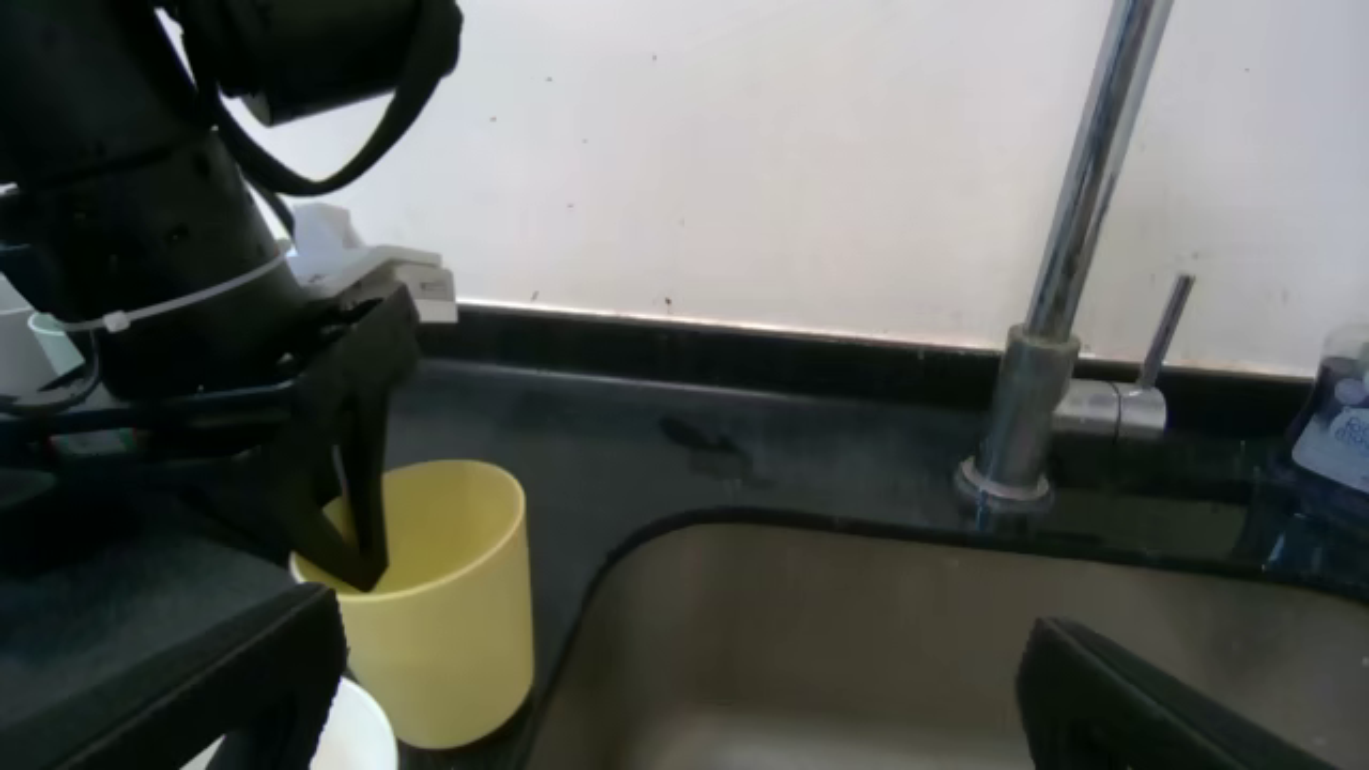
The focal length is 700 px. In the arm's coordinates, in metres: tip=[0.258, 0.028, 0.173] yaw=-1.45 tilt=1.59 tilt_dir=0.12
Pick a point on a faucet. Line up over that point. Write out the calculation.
Faucet: pixel (1049, 403)
Where the gripper would land: below the image
Gap right in the image ~ 0.193 m
Gap up in the image ~ 0.263 m
Image right, in the arm's axes = (cos(yaw), sin(yaw)) = (cos(-1.45), sin(-1.45)) = (0.121, -0.993)
Image up, in the arm's axes = (-sin(yaw), cos(yaw)) = (0.993, 0.121)
Move = gap right * image right + gap up * image up = 0.193 * (0.121, -0.993) + 0.263 * (0.993, 0.121) = (0.285, -0.160) m
New position = tip + move = (0.258, 0.028) + (0.285, -0.160) = (0.543, -0.132) m
Distance to move = sqrt(0.285**2 + (-0.160)**2) = 0.327 m
Lined up before moving (within 0.02 m)? 0.327 >= 0.02, so no
